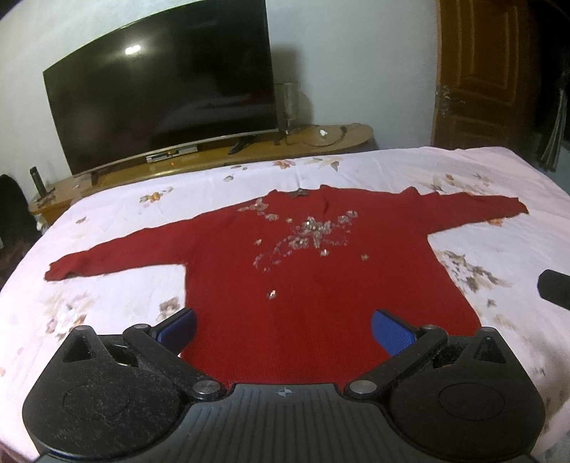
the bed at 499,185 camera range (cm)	59.9
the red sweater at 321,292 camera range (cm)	37.4
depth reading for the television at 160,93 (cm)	95.9
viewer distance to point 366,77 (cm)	119.9
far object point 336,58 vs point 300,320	point 336,58
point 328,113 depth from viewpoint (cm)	132.8
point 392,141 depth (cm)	144.0
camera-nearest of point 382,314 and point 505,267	point 382,314
